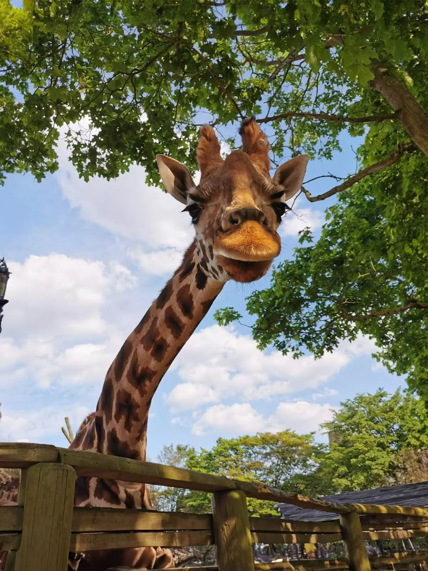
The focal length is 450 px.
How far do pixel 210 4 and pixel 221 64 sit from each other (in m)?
0.86

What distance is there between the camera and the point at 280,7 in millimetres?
5602

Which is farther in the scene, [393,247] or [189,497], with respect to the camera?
[189,497]

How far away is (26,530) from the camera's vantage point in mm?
1802

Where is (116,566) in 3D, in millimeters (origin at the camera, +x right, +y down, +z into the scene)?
(-684, 1959, 3176)

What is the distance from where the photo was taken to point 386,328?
523 inches

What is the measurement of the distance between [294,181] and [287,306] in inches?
324

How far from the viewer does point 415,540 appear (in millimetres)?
24938

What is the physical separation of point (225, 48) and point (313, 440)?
114ft

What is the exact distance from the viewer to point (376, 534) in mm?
5699

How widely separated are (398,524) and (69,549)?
5.67 meters

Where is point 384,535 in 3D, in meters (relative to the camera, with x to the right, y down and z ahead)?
(2.20, 3.22, 5.87)

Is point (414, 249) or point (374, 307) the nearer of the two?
point (414, 249)

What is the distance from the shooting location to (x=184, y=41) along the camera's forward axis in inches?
264

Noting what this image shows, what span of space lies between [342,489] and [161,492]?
13506 mm

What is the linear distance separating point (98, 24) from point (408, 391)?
14.2 meters

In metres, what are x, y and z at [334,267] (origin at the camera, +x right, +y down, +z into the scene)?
(3.22, -0.47, 12.13)

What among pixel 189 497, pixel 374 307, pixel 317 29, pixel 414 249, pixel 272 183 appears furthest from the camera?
pixel 189 497

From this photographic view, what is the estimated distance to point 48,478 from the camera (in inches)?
75.0

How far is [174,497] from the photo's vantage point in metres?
31.6

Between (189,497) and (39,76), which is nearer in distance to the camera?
(39,76)

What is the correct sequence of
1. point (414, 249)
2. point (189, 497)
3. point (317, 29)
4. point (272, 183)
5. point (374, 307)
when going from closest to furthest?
point (272, 183) → point (317, 29) → point (414, 249) → point (374, 307) → point (189, 497)

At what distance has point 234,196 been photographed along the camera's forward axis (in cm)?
335
